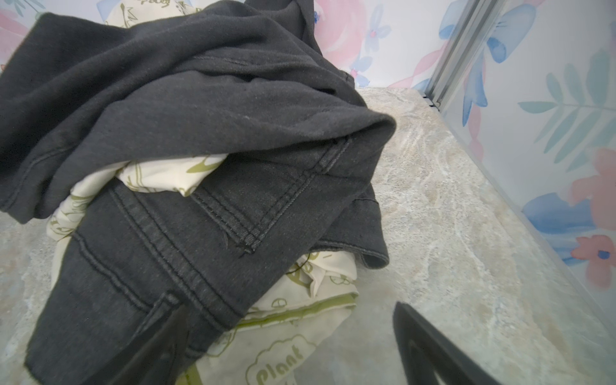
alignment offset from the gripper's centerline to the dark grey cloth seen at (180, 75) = 7.0 cm left and 8.8 cm up.
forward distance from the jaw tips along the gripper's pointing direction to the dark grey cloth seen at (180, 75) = 9.6 cm.
